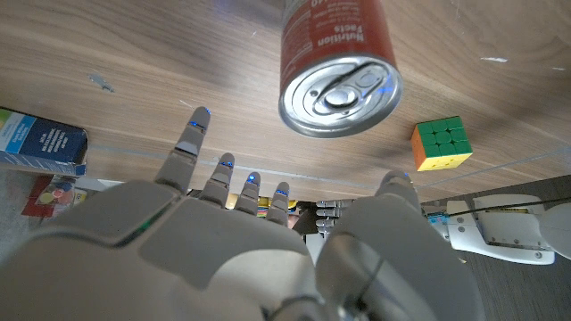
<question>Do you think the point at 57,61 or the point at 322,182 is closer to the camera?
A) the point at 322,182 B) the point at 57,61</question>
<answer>B</answer>
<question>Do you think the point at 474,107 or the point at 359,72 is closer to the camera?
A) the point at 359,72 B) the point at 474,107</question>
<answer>A</answer>
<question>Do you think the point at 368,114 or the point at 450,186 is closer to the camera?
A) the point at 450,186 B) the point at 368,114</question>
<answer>B</answer>
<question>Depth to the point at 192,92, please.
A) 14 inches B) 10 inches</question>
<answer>B</answer>
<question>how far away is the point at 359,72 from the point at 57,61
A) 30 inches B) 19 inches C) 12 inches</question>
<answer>C</answer>
